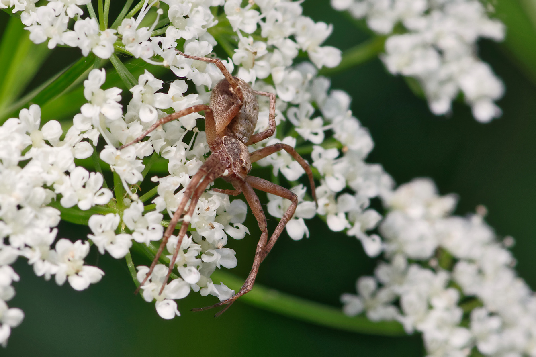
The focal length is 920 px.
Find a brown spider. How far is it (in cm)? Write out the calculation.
Position in the image: (230, 164)
Edge pixels: (218, 315), (222, 63)
Size in the image = √((222 - 218)² + (315 - 63)²) = 252 px
True size ≈ 1.9 cm
Distance = focal length × true size / size in the image = 920 × 1.9 / 252 = 6.9 cm
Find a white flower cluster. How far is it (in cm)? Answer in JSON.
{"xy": [455, 296], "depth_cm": 8.4}
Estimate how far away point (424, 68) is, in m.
0.087
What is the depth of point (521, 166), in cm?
11.6
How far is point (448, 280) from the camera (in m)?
0.087
